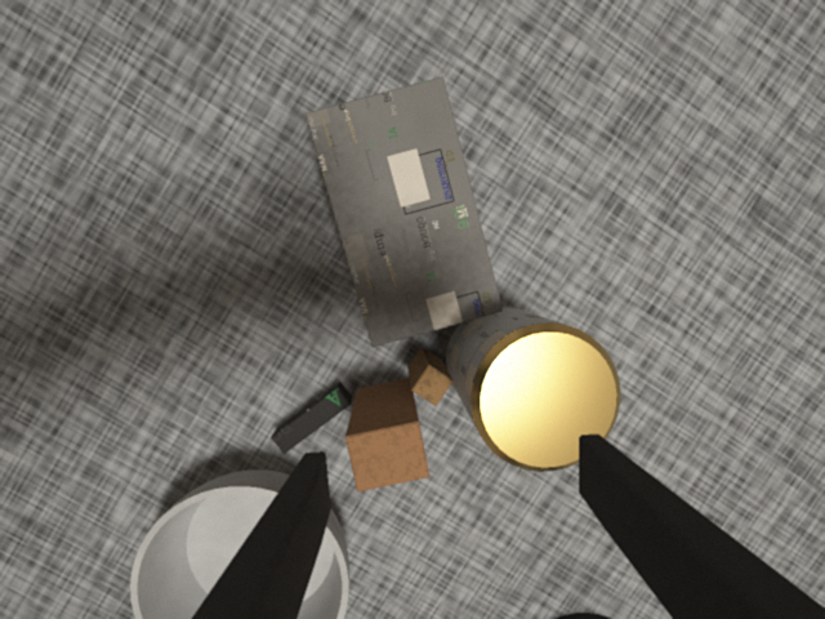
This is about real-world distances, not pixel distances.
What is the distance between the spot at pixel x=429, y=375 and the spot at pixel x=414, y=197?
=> 104mm
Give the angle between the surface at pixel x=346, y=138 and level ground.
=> 0 deg
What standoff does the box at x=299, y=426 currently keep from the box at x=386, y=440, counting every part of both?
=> 4mm
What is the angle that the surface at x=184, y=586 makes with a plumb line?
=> 22 deg
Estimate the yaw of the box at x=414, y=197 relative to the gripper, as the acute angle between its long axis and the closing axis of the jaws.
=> 78 deg
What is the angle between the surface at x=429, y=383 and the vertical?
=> 90 deg
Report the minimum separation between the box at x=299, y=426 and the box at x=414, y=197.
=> 39mm
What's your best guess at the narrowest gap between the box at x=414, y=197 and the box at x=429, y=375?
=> 15mm
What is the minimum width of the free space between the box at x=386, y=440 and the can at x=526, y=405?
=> 26mm
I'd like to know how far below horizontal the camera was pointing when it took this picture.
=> 84 deg
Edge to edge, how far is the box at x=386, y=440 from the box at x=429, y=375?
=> 5mm
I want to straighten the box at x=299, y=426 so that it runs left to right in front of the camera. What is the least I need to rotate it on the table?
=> 37 deg
